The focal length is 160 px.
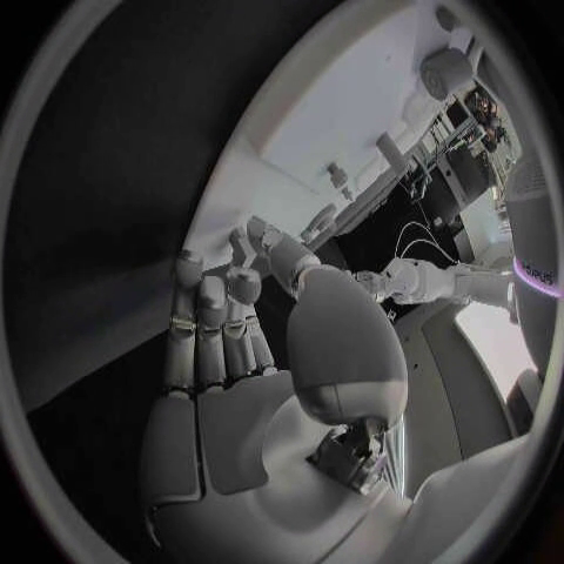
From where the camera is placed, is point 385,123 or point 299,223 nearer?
point 385,123

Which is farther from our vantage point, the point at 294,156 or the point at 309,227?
the point at 309,227

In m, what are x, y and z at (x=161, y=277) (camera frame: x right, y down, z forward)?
(-0.099, -0.002, 0.114)

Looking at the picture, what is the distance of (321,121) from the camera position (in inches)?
2.51

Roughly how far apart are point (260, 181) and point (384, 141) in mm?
127

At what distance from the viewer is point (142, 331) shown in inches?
6.04

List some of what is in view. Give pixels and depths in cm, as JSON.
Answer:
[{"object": "board", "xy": [342, 112], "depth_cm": 6.4}]

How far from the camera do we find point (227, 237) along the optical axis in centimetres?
13.0

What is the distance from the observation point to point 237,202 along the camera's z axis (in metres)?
0.102

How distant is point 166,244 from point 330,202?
24.9cm

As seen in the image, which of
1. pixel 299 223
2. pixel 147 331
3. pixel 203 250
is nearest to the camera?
pixel 203 250

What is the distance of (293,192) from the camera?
5.47 inches

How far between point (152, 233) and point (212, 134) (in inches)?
2.27

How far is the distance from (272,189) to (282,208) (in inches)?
1.61

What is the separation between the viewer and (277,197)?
0.432 ft

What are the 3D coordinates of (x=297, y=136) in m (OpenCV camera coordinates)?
(0.010, -0.057, 0.065)

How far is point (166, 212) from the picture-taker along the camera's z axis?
7.4cm

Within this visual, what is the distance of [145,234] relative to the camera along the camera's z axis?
0.072 metres
